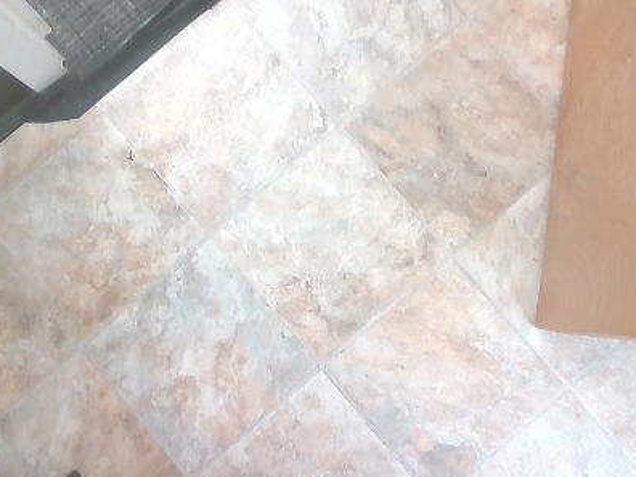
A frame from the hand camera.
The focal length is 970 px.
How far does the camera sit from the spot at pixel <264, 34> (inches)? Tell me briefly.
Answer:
Depth: 42.8 inches.
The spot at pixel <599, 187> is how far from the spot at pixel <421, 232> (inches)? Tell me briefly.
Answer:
About 9.4 inches apart.
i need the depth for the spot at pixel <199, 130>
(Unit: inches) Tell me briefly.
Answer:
The camera is 42.6 inches from the spot at pixel <199, 130>.
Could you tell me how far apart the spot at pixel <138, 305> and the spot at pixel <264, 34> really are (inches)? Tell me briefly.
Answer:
Roughly 13.1 inches in a straight line.
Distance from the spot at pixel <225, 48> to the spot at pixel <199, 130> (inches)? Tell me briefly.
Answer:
My estimate is 3.8 inches.
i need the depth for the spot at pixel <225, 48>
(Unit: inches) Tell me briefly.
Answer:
About 42.7 inches from the camera.
